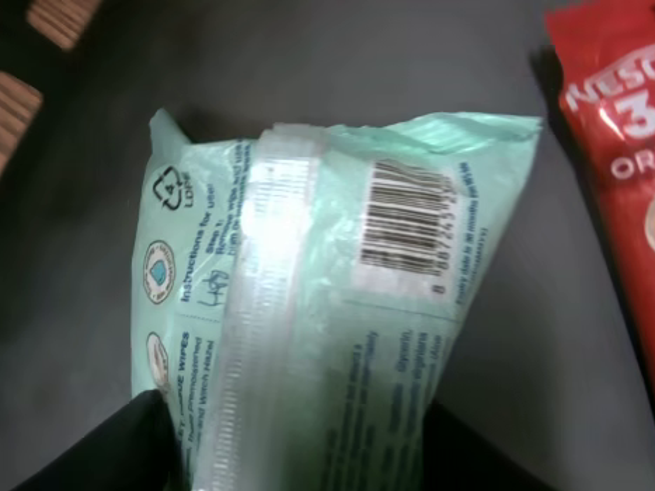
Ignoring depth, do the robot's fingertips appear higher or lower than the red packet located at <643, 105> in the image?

Lower.

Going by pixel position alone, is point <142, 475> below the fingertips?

Yes.

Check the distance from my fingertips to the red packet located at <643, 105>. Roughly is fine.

Roughly 10 centimeters.

